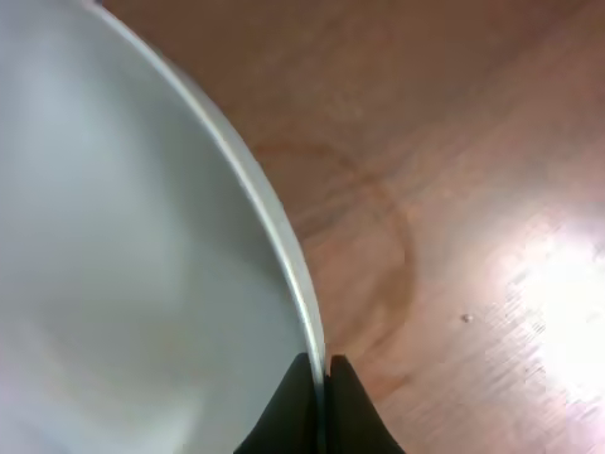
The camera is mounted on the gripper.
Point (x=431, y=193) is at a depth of 0.246m.
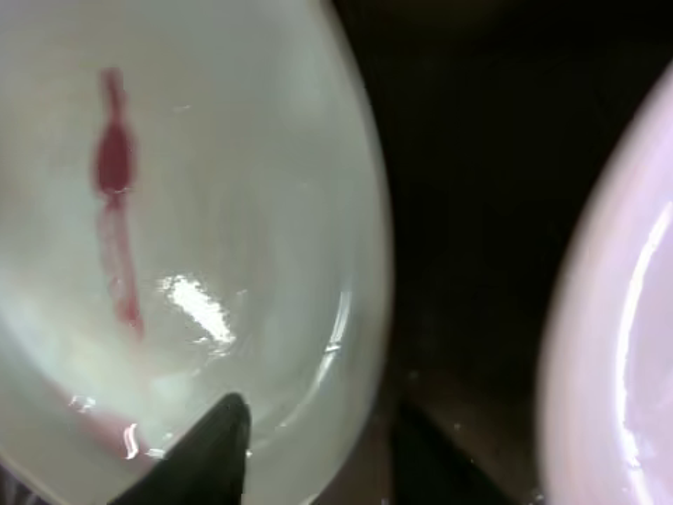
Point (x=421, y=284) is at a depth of 0.108m.
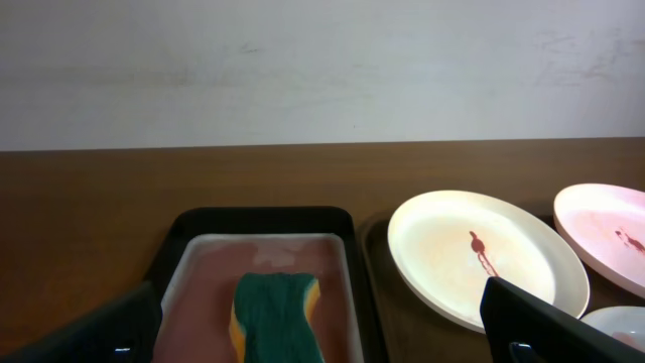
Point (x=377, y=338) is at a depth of 0.261m.
